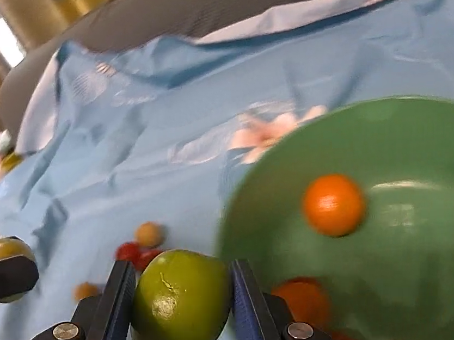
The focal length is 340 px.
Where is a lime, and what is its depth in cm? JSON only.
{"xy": [182, 301], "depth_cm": 9.9}
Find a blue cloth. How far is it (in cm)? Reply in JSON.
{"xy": [146, 124], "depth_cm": 54.6}
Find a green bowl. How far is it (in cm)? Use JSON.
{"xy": [448, 269], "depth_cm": 16.2}
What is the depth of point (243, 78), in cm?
51.2
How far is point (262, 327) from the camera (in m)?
0.079
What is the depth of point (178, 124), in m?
0.488
